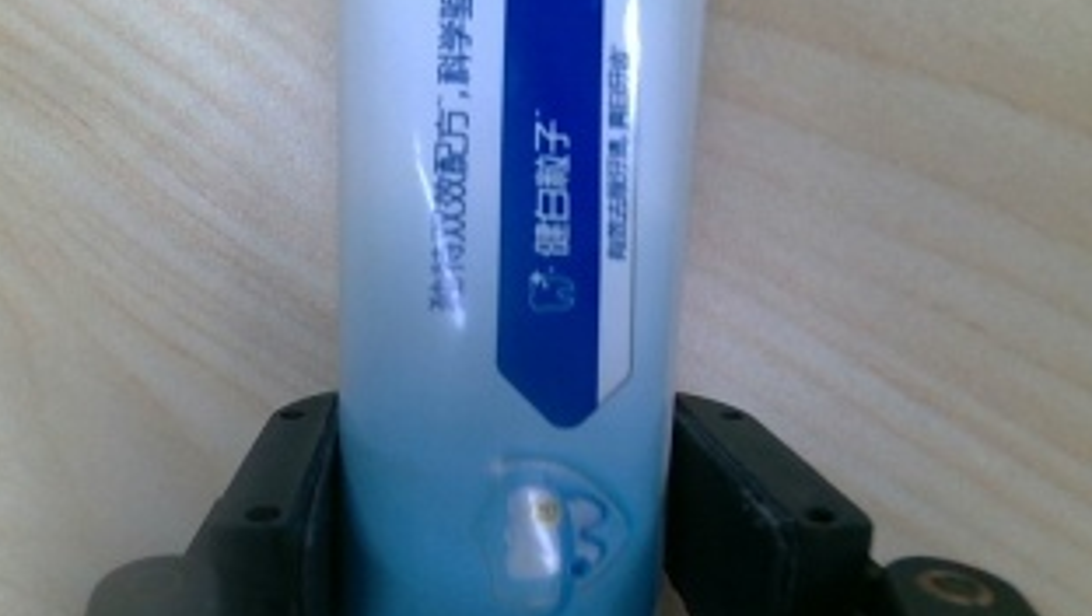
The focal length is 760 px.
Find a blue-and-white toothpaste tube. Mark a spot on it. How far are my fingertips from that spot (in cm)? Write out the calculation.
Where the fingertips would meet: at (496, 463), depth: about 11.2 cm
Blue-and-white toothpaste tube: at (516, 99), depth: about 6.9 cm
Ahead = object depth - fingertip depth = 6.9 - 11.2 = -4.3 cm
Right of the fingertips: about -0.2 cm
Down from the fingertips: about -3.6 cm
Distance = sqrt(ahead^2 + right^2 + down^2) = sqrt((-4.3)^2 + (-0.2)^2 + (-3.6)^2) = 5.6 cm
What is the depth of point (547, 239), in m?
0.068
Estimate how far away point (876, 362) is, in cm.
10.4
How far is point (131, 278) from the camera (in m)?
0.109
